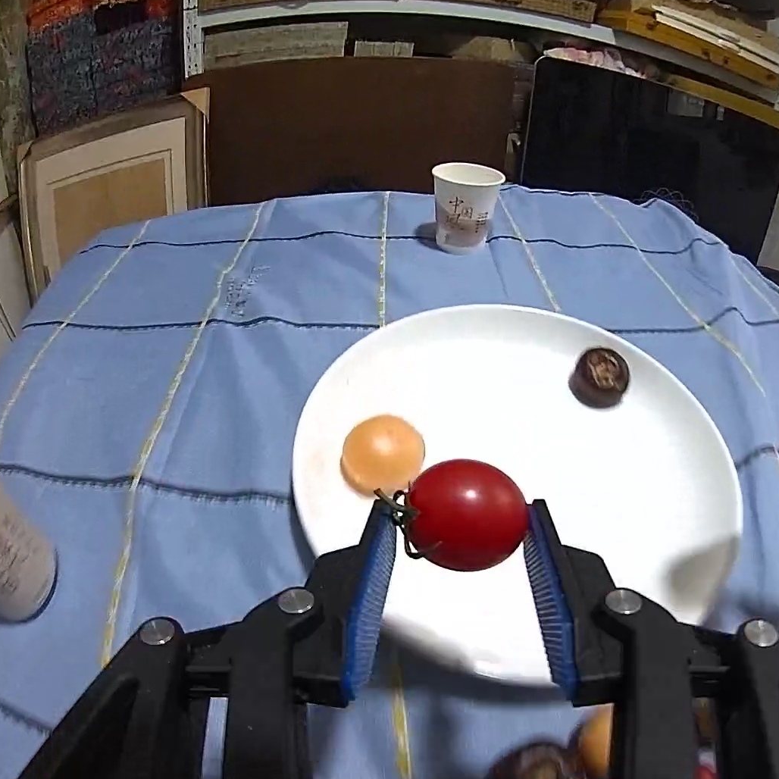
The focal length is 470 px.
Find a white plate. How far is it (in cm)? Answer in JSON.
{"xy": [639, 483], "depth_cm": 27.5}
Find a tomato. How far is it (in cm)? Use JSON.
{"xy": [462, 514], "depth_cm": 10.8}
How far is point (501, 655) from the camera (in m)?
0.17
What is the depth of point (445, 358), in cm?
32.2
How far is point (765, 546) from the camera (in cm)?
24.5
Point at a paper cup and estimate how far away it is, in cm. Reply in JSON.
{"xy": [466, 189], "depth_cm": 41.4}
